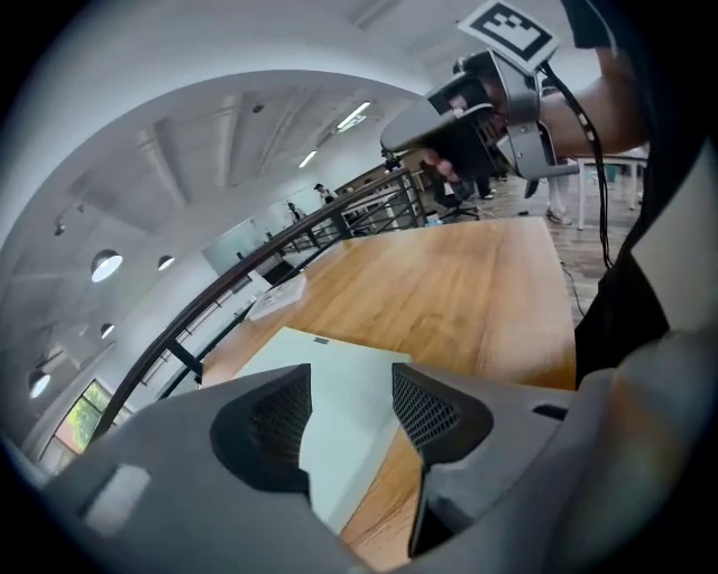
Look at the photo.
Operator: Depth estimate for the point at <205, 331>, please. (in inches)
Robot: Around 200.4 inches
Operator: Given 34 inches, is the point at <359, 289> nearer the camera than that? Reply YES or NO.
Robot: YES
Operator: Pick the nearer of the point at <445, 364> and the point at <451, 297>.
Robot: The point at <445, 364>
Operator: Distance, the point at <319, 270> to the point at <414, 333> (inches)?
Robot: Around 23.7 inches
Operator: Identify whichever of the point at <319, 270> and the point at <414, 333> lies farther from the camera.
Robot: The point at <319, 270>
Operator: What's the depth of the point at <405, 193> in this frame (inches)?
Robot: Around 73.1 inches
